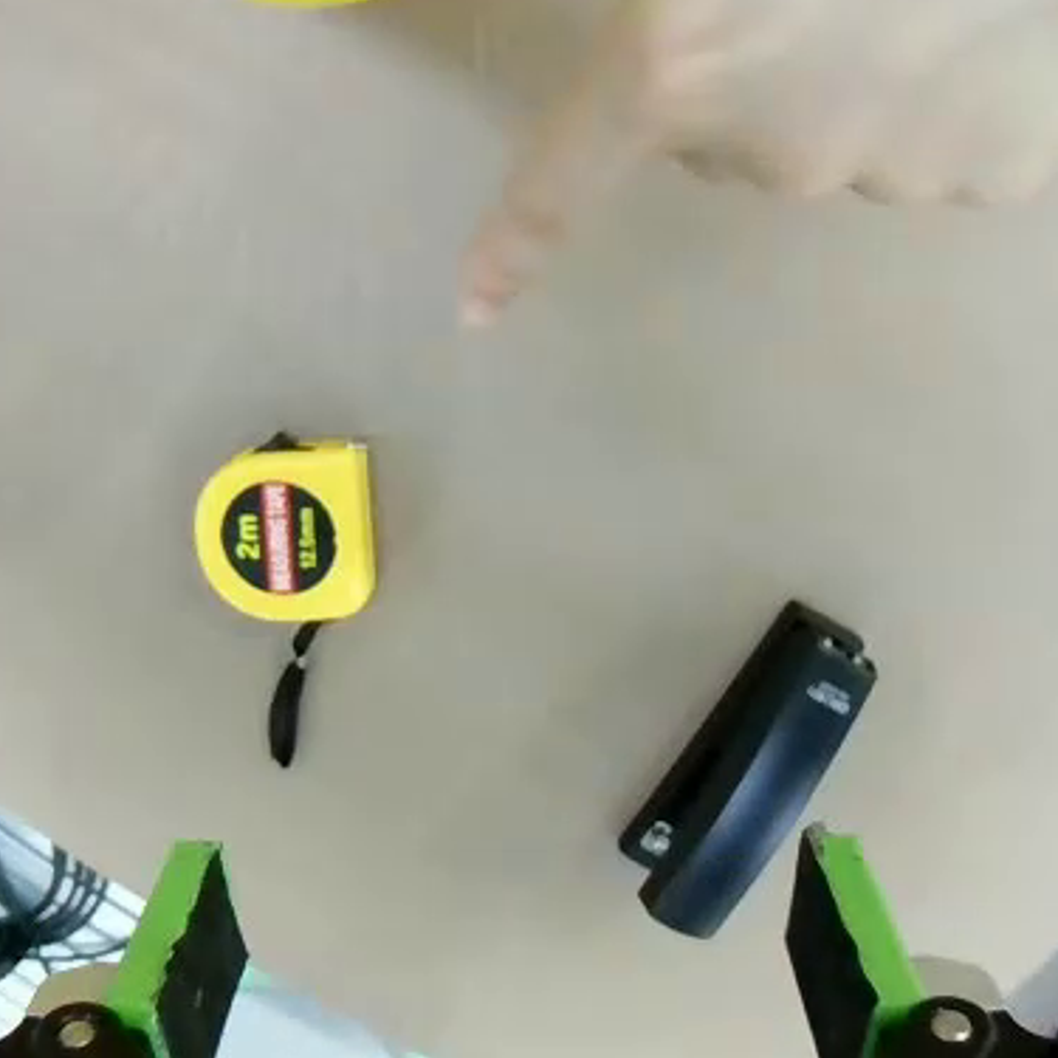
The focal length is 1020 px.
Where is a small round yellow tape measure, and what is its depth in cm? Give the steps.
Pixel: (286, 537)
Edge pixels: (284, 435), (284, 622)
Size in the image = 622 − 435 = 187 px
True size ≈ 6.2 cm
Depth = focal length × true size / size in the image = 1020 × 6.2 / 187 = 33.8 cm
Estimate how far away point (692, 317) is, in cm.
31.8
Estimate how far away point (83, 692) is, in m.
0.37
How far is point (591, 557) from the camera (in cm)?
34.6
